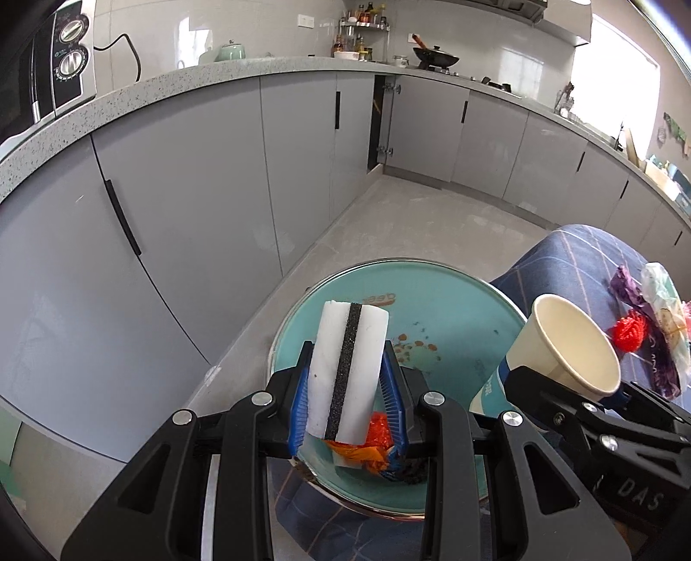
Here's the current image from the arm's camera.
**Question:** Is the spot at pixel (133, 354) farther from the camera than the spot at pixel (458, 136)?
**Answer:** No.

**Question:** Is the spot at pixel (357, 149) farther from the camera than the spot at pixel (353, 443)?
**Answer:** Yes.

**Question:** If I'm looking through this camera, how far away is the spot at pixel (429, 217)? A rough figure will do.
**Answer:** 1.4m.

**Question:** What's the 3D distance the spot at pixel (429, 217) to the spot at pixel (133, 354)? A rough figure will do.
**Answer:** 1.4m.

